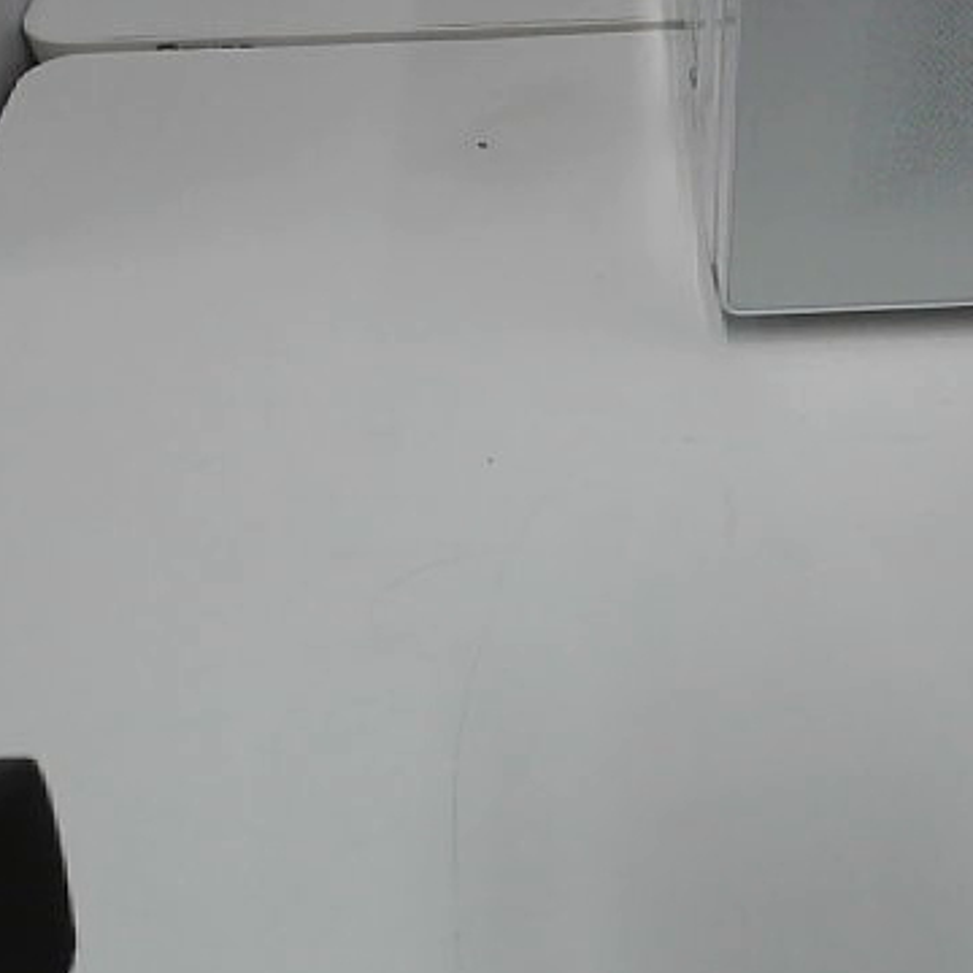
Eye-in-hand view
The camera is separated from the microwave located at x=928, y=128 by 47.2 cm.
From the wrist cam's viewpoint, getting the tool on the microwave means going up.
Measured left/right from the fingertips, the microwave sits 12.7 cm right.
